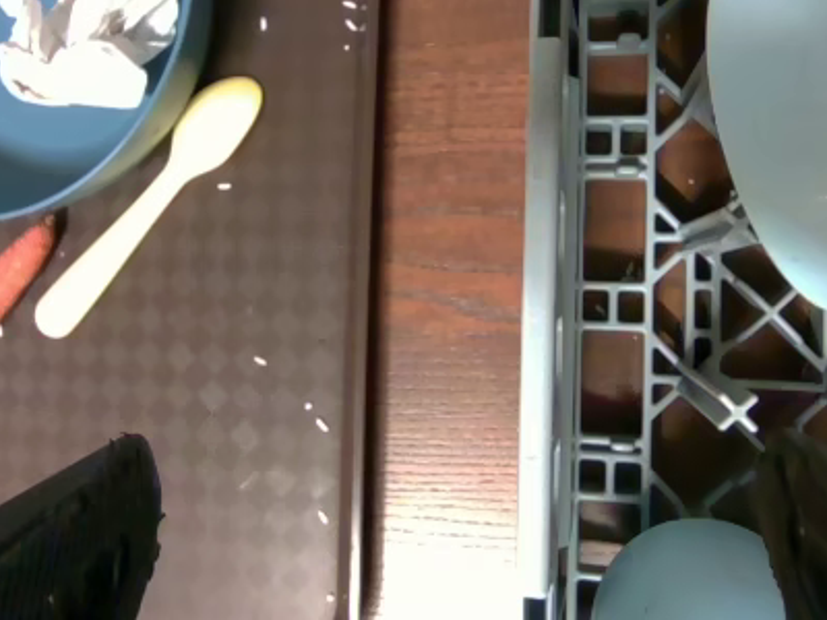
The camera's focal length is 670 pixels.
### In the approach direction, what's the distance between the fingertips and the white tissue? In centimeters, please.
23.3 centimetres.

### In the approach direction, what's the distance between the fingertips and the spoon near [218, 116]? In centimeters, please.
23.6 centimetres.

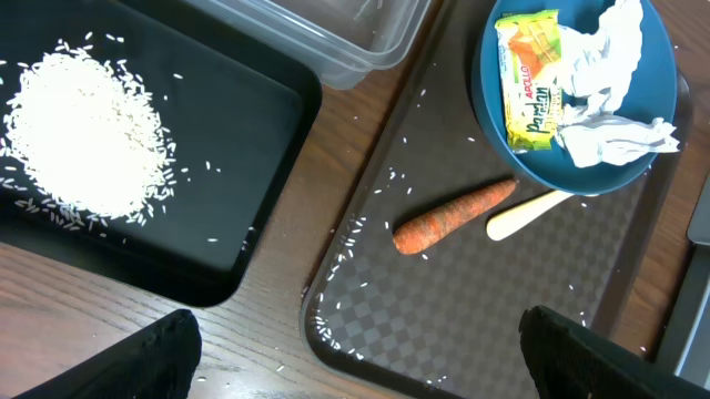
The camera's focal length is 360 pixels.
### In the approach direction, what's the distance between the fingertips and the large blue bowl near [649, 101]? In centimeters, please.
27.1 centimetres.

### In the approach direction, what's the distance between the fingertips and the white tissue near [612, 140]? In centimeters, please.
24.1 centimetres.

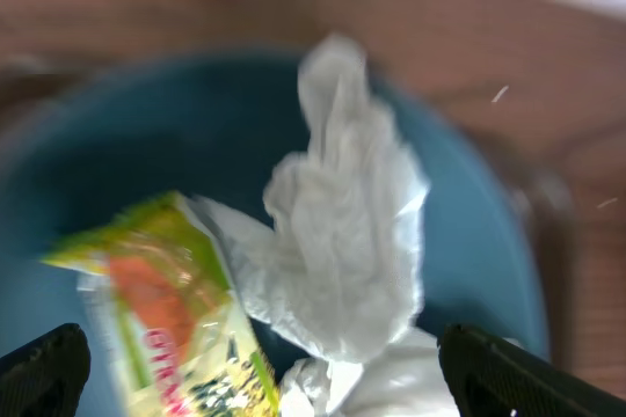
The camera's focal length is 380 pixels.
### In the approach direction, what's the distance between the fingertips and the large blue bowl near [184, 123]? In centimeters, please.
9.4 centimetres.

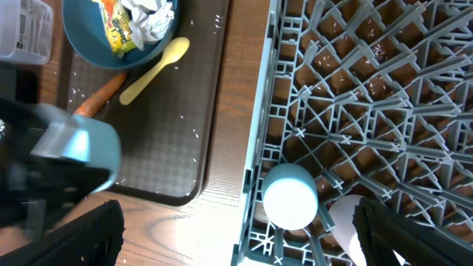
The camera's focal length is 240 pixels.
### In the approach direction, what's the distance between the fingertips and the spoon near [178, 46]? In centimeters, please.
34.7 centimetres.

